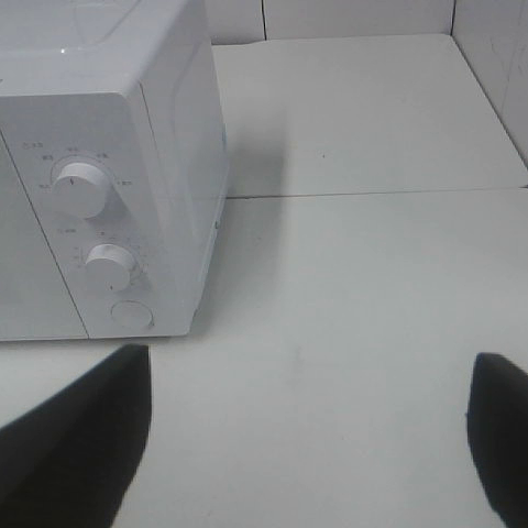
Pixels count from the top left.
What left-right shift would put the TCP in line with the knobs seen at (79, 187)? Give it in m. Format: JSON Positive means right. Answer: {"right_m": -0.159}
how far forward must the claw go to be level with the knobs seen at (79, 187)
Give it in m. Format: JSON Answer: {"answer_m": 0.278}
